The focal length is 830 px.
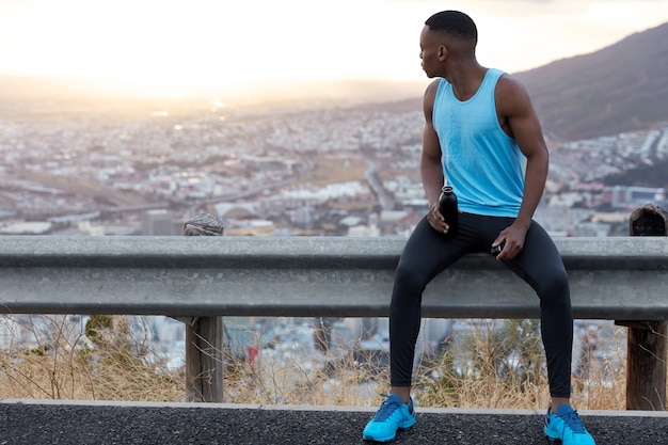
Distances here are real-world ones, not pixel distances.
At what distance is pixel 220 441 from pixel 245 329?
1.06m

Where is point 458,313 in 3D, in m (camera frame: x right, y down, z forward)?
(0.46, 0.34, 3.08)

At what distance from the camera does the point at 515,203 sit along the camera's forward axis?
3146 mm

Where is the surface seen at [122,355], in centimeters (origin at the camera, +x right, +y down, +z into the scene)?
(-104, 65, 404)

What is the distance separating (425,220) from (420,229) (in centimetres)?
7

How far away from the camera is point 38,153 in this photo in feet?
131

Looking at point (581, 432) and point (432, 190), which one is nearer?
point (581, 432)

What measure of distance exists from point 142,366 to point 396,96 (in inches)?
1692

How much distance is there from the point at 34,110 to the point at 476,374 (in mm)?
46028

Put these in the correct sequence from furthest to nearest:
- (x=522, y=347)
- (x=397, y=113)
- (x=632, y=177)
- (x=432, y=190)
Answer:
(x=397, y=113) > (x=632, y=177) > (x=522, y=347) > (x=432, y=190)

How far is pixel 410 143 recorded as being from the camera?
4206 cm

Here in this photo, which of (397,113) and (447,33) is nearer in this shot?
(447,33)

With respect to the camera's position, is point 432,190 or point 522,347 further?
point 522,347

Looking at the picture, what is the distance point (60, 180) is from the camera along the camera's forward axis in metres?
36.0

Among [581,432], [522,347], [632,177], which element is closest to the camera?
[581,432]

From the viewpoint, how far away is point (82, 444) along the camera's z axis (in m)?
2.84

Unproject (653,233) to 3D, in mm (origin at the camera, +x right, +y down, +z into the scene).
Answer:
(1296, 43, 3348)

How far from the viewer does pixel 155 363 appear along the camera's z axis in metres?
4.02

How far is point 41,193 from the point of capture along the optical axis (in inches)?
1325

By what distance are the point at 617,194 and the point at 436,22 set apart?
30633 millimetres

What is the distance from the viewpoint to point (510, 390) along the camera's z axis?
3.96 metres

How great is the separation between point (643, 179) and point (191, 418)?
3217 centimetres

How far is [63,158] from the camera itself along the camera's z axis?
131 feet
